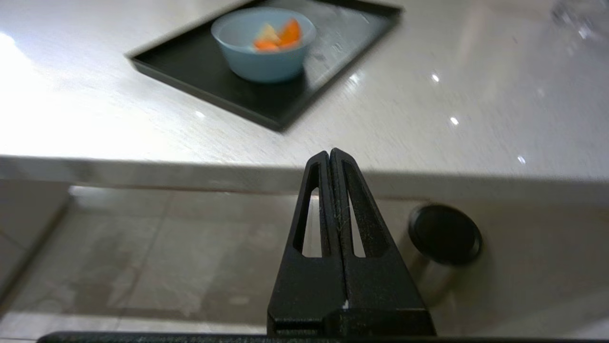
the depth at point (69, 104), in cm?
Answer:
It's roughly 33.2 cm from the lens.
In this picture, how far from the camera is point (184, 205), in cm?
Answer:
Roughly 128.6 cm.
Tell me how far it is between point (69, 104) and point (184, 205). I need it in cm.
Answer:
Somewhere around 101.0 cm.
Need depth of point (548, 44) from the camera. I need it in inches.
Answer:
Approximately 18.0 in.
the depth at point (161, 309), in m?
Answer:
The depth is 1.002 m.
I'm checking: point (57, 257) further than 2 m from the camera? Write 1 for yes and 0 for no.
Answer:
0
